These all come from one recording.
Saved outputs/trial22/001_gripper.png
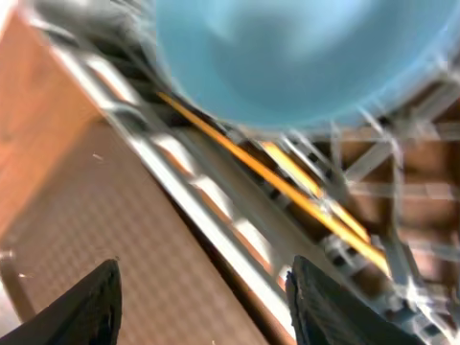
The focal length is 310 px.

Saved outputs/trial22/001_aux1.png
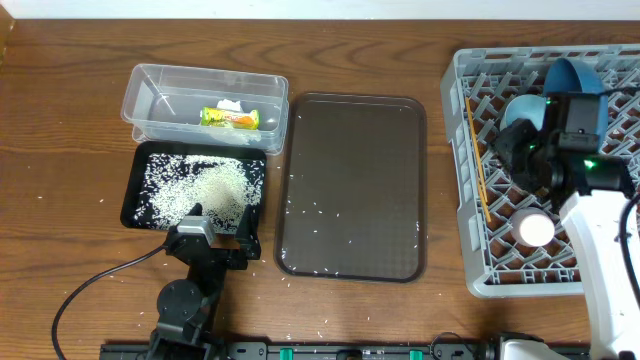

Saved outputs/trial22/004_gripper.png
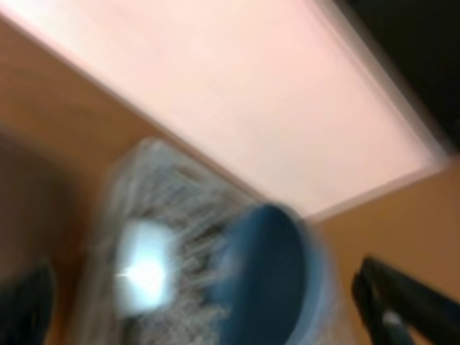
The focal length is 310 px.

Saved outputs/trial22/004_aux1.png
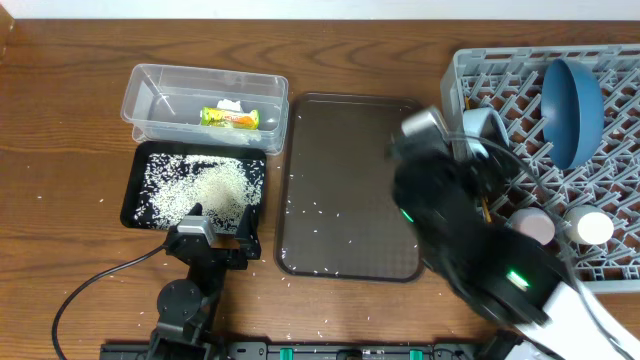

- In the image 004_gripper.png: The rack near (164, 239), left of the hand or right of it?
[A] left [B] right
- [A]
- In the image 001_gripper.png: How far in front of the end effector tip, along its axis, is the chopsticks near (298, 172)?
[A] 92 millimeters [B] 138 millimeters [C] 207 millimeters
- [B]
